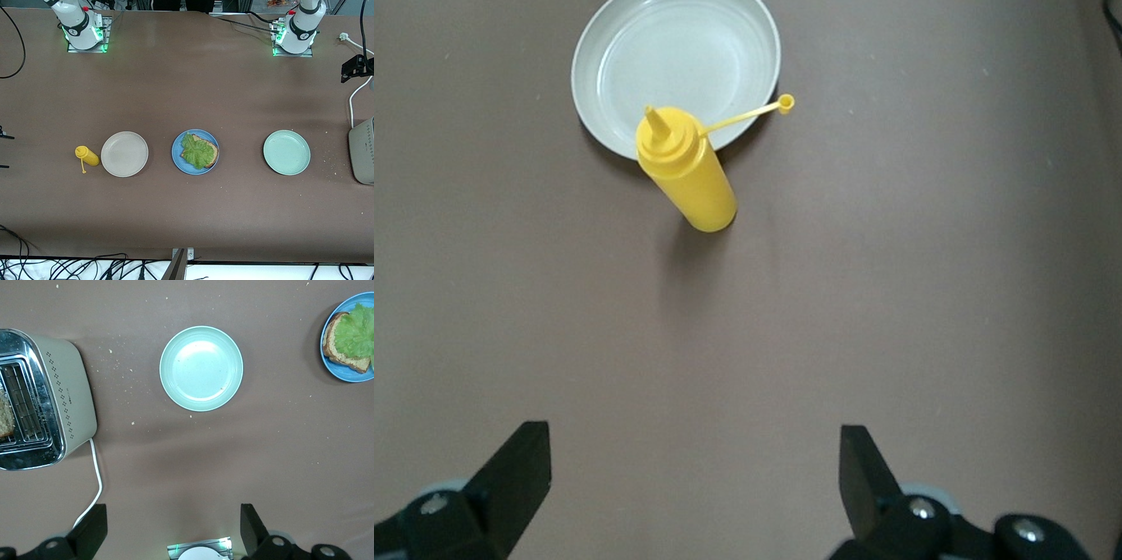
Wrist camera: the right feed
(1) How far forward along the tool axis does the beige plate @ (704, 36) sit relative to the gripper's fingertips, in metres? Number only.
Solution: 0.344
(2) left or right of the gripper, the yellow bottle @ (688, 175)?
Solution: left
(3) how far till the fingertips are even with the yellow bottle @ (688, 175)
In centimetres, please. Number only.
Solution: 16.0
